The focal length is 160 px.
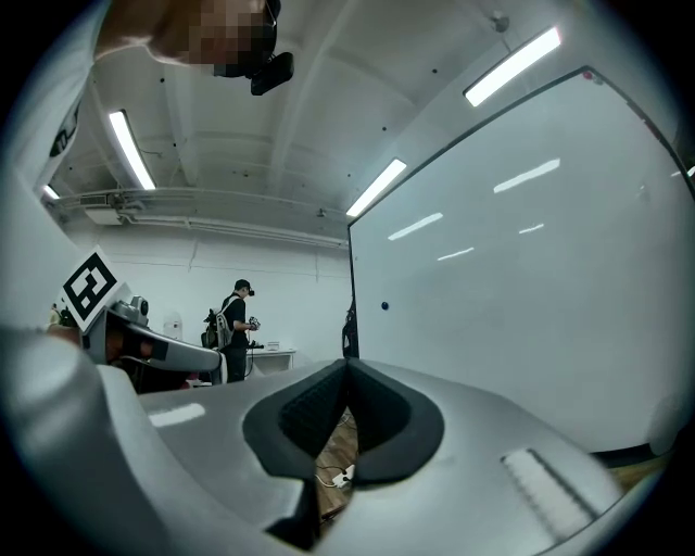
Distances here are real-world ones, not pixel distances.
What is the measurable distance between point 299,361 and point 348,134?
3890 millimetres

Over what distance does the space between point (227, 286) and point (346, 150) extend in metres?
3.117

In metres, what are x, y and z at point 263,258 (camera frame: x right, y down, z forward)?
(-1.620, -0.332, 2.937)

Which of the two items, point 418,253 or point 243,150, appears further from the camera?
point 243,150

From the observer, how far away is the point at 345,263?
3.713 m

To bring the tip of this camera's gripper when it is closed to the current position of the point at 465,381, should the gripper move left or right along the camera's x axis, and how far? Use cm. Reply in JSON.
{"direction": "right", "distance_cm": 30.8}

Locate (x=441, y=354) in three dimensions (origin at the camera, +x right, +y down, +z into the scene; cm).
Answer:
(26.1, 21.9, 39.8)

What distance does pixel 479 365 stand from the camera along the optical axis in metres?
0.308

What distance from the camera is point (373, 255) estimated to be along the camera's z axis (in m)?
0.691

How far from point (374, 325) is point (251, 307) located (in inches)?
106.85

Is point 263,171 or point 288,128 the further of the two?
point 263,171

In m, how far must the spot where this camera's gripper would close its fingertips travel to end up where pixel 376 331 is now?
0.564

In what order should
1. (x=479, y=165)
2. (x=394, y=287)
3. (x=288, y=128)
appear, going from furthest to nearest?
(x=288, y=128), (x=394, y=287), (x=479, y=165)

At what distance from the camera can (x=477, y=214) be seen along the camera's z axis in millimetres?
348

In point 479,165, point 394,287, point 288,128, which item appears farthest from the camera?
point 288,128

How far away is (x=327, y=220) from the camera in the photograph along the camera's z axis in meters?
3.483

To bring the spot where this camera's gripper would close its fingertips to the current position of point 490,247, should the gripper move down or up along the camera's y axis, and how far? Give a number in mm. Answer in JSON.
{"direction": "up", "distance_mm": 124}

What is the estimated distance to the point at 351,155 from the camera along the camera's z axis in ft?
8.072

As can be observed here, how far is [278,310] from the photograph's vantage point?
2.833 metres

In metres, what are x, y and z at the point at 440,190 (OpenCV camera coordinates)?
(0.288, -0.268, 0.441)

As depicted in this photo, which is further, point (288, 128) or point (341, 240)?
point (341, 240)

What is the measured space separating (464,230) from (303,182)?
3310 millimetres

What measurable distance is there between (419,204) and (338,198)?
10.820 feet

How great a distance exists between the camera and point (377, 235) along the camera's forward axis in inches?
26.69

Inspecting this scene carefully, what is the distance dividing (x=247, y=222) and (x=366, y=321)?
10.134 ft

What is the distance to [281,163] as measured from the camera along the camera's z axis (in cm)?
236.8

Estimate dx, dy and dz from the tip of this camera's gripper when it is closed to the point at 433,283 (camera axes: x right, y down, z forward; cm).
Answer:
(25.7, -3.1, 34.2)
